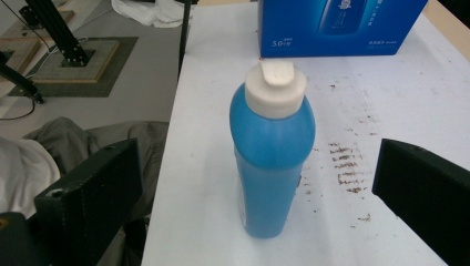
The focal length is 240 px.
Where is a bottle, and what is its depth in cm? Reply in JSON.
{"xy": [272, 114], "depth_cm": 12.6}
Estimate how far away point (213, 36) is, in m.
0.50
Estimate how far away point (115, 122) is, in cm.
126.2
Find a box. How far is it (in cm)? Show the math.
Location: (307, 28)
Opposite edges: (258, 28), (409, 28)
Span in pixels = 409 - 258 = 151 px
Physical span ≈ 24.8 cm
Distance from the camera = focal length × physical span / span in pixels = 240 × 24.8 / 151 = 39.4 cm
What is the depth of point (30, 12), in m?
1.76
